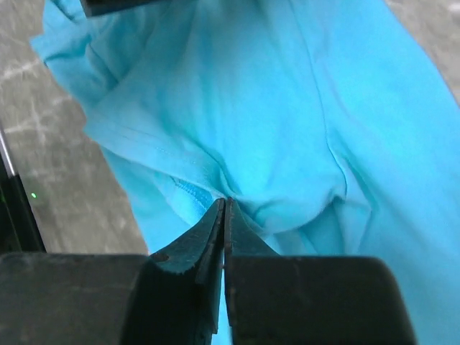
What's the fingertip-to-target distance if the target is the teal cloth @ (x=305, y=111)? [centimetres]
Answer: 7.7 cm
